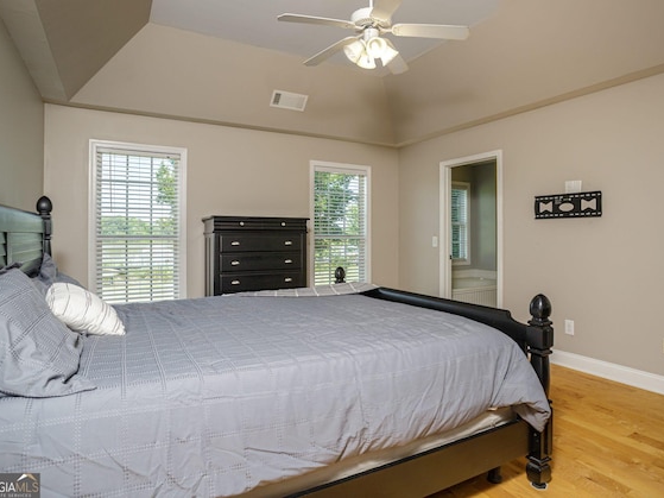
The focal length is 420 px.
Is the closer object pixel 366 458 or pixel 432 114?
pixel 366 458

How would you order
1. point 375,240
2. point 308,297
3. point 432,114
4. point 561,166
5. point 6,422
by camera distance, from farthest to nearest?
point 375,240 → point 432,114 → point 561,166 → point 308,297 → point 6,422

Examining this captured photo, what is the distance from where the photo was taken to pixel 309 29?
360cm

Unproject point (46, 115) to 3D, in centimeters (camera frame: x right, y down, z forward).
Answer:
(-261, -122, 391)

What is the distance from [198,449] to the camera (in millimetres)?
1207

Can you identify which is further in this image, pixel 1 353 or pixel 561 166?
pixel 561 166

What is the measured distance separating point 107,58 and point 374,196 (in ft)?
11.0

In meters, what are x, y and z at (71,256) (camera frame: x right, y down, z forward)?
(-2.48, 0.07, 4.05)

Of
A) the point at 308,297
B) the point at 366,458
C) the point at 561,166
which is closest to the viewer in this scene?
the point at 366,458

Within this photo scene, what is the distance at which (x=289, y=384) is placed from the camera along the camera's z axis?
1.36 m

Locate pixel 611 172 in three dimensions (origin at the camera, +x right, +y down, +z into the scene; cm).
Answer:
(232, -63, 338)

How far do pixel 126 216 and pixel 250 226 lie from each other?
1.25m

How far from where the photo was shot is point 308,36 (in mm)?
3747

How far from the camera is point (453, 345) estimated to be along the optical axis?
1711 mm

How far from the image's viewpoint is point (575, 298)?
367cm

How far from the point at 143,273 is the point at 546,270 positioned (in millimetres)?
4017

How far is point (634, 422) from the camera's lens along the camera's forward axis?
8.39ft

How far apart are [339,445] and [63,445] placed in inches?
31.0

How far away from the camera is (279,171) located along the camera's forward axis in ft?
16.4

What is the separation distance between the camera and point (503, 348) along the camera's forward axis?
71.3 inches

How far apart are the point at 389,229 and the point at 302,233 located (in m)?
1.69

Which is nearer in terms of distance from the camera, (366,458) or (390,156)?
(366,458)

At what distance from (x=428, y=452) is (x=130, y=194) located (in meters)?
3.84
